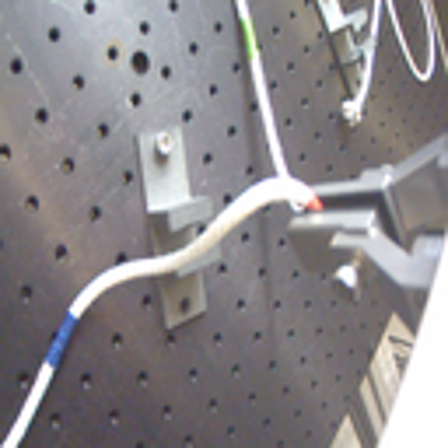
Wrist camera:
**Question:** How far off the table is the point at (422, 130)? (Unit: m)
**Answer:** ~0.000m

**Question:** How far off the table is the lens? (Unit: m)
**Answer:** ~0.191m

